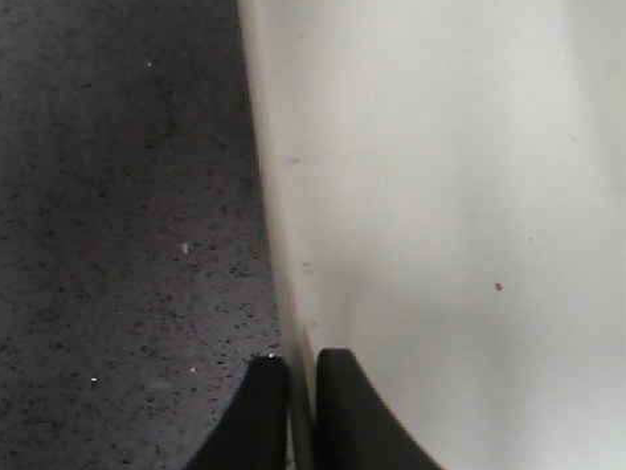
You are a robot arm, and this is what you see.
(1) The surface at (277, 388) — depth?
[1] 0.06 m [2] 0.10 m
Solution: 2
(2) How far into the scene is the surface at (5, 466), counting from the camera?
[1] 0.40 m [2] 0.25 m [3] 0.64 m
Solution: 2
(3) Tell me the distance from the viewpoint to the surface at (573, 287).
[1] 0.15 m [2] 0.08 m [3] 0.04 m
Solution: 1
(4) Need the farther of the surface at (152, 360) and the surface at (377, 389) from the camera.
[1] the surface at (152, 360) [2] the surface at (377, 389)
Solution: 1
